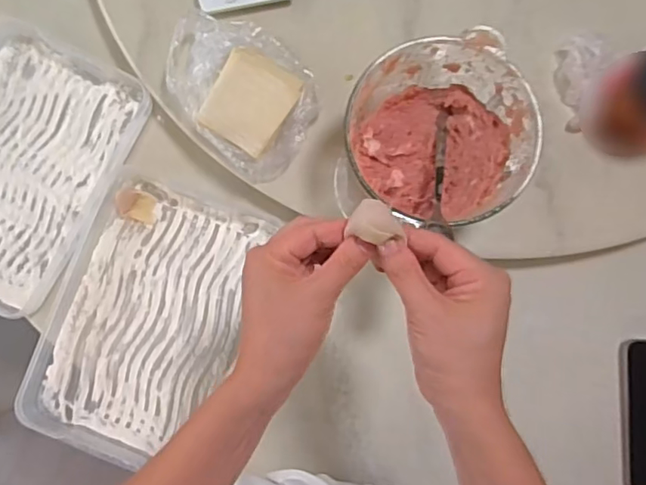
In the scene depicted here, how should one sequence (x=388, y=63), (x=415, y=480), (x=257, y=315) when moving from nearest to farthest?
1. (x=257, y=315)
2. (x=388, y=63)
3. (x=415, y=480)

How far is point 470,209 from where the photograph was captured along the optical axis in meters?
0.54

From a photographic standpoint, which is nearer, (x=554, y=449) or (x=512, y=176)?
(x=512, y=176)

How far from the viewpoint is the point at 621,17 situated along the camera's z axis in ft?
1.98

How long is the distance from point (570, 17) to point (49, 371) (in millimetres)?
704

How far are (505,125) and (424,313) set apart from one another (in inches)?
11.28

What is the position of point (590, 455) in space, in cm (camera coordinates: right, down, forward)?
(29.5, 23.7, 63.4)

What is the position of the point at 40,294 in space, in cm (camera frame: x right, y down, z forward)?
(-32.7, 6.0, 61.1)

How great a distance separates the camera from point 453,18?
622 millimetres

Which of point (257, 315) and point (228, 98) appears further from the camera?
point (228, 98)

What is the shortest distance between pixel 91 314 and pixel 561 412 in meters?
0.56

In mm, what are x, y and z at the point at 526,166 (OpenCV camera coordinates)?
(184, -70, 514)

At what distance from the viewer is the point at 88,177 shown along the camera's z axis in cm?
63.6

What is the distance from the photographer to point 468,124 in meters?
0.56

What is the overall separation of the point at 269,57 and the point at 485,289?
0.37 m

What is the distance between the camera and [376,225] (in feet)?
1.13

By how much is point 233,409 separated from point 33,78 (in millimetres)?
531

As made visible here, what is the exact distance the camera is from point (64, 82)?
0.65 meters

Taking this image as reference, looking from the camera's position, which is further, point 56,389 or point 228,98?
point 56,389

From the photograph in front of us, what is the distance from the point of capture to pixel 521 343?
677 mm

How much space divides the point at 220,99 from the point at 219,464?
0.36 m

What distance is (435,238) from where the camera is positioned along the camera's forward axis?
0.35 metres

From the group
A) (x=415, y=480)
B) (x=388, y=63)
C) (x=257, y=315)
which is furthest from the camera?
(x=415, y=480)
